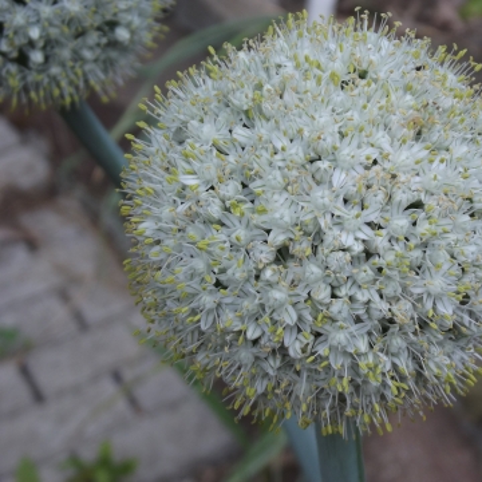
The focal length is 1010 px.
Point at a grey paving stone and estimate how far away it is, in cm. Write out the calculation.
Location: (82, 358)
Opposite edges: (34, 376), (134, 339)
Apparent size = sqrt((134 - 34)^2 + (376 - 339)^2) = 107 px
Physical size ≈ 17.0 cm
Distance from the camera = focal length * physical size / apparent size = 1010 * 17.0 / 107 = 160.5 cm
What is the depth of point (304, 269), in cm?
79.9
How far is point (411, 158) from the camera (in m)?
0.817
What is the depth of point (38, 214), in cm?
182.9
